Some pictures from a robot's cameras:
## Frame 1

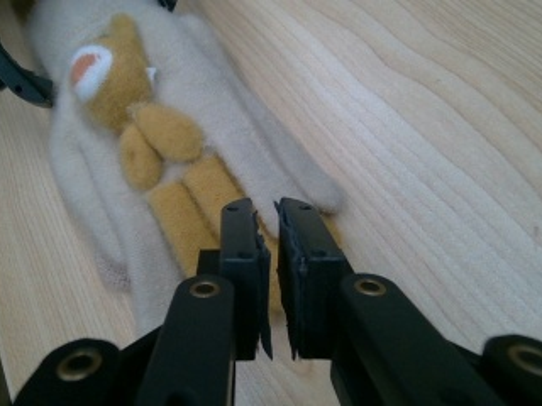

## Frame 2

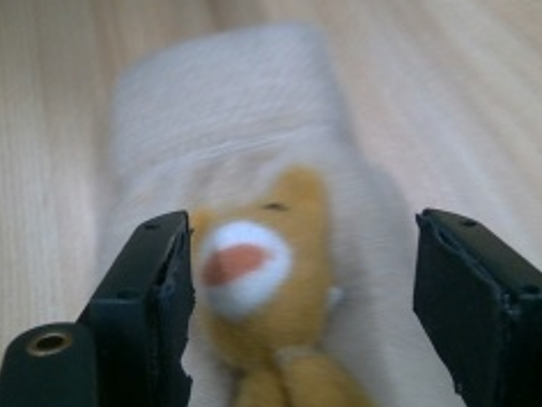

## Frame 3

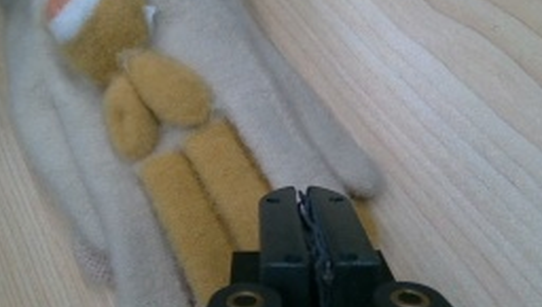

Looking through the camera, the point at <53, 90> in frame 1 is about 0.169 meters away.
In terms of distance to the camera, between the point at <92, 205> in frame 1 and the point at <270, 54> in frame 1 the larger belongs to the point at <270, 54> in frame 1.
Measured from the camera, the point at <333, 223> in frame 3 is 0.087 meters away.
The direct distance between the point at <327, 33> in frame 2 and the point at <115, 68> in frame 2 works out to 0.090 meters.
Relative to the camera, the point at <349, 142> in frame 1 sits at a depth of 0.172 meters.
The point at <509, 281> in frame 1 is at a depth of 0.146 meters.
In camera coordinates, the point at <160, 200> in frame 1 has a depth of 0.144 meters.
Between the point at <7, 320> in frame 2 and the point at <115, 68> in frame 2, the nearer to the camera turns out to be the point at <7, 320> in frame 2.
